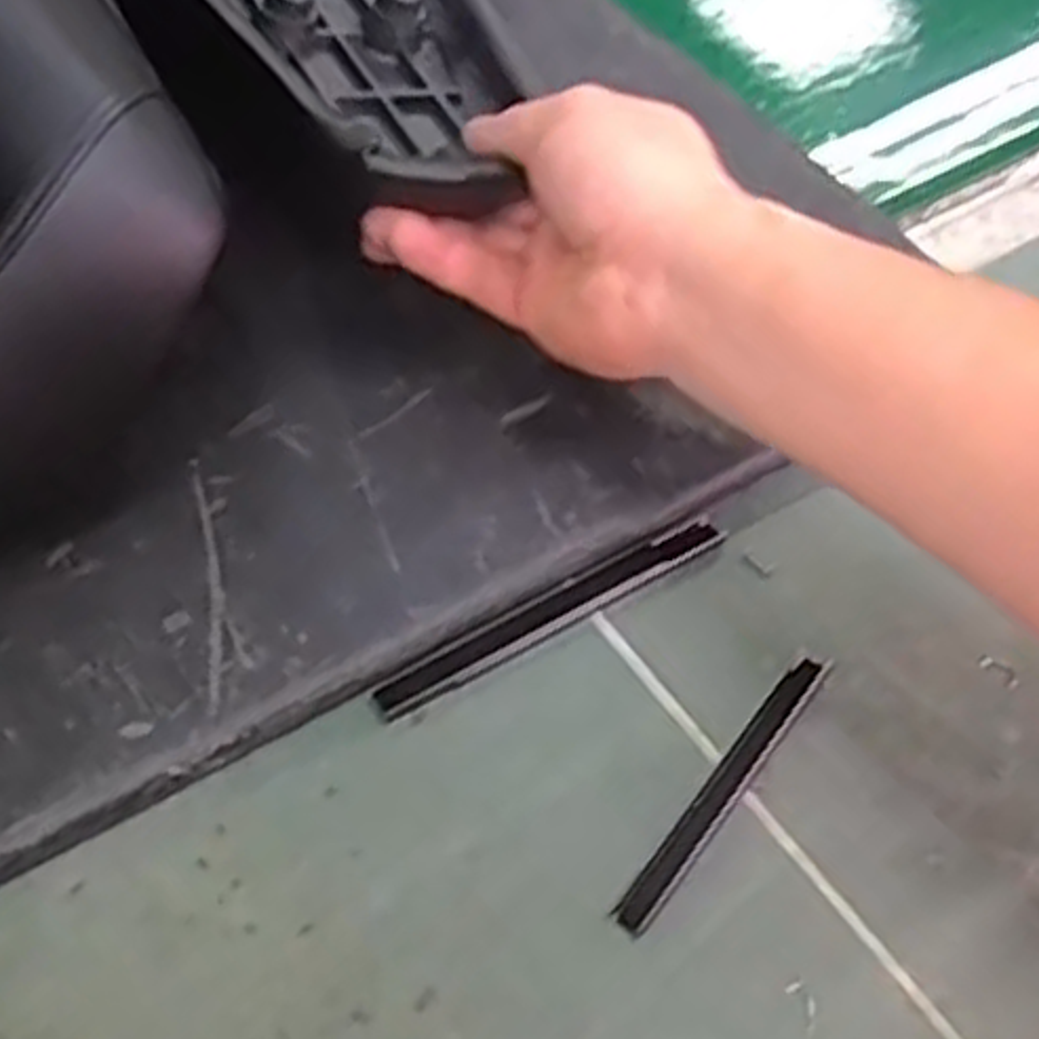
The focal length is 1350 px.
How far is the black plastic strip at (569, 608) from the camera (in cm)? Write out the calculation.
Opposite edges: (374, 708), (714, 524)
Physical size ≈ 13.2 cm
Apparent size = √((714 - 374)² + (708 - 524)²) = 387 px
Distance = focal length · physical size / apparent size = 1350 · 13.2 / 387 = 46.0 cm
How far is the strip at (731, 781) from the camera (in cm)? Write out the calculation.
Opposite edges: (813, 662), (621, 929)
Physical size ≈ 10.2 cm
Apparent size = √((813 - 621)² + (929 - 662)²) = 329 px
Distance = focal length · physical size / apparent size = 1350 · 10.2 / 329 = 41.9 cm
